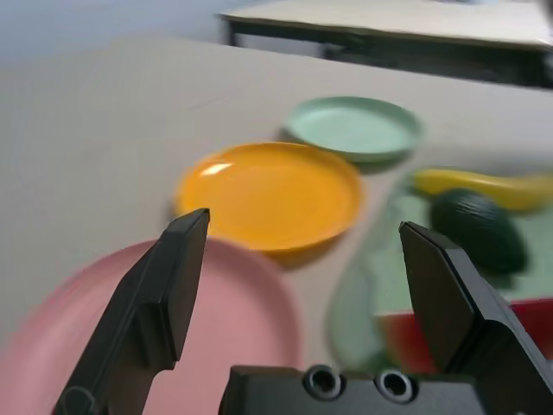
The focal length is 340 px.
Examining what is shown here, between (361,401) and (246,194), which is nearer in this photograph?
(361,401)

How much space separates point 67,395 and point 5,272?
0.318 m

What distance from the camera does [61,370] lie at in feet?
0.752

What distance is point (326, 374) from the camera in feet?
0.199

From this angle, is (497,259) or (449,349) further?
(497,259)

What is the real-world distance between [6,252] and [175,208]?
0.161 metres

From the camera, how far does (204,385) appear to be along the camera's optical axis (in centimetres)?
22.7

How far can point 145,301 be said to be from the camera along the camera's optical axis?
0.257 ft

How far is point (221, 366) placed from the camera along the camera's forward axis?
23.7 centimetres

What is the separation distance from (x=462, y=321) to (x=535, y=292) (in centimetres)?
23.8

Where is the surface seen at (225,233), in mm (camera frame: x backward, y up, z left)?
(-337, -23, 51)

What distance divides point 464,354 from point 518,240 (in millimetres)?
268

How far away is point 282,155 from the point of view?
43.7 centimetres

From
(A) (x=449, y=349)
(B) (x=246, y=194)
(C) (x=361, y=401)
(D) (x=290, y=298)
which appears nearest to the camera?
(C) (x=361, y=401)

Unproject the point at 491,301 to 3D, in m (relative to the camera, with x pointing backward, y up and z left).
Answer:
(-0.081, -0.022, -0.052)

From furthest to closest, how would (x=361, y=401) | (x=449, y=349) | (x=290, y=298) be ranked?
(x=290, y=298), (x=449, y=349), (x=361, y=401)

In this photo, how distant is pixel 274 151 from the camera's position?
1.449 ft

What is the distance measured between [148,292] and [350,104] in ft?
1.710

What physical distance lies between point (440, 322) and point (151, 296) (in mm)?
77

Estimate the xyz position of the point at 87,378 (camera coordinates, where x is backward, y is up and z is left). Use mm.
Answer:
(-62, -31, 35)

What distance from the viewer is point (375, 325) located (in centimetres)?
25.6

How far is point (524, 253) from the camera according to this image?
0.288 metres
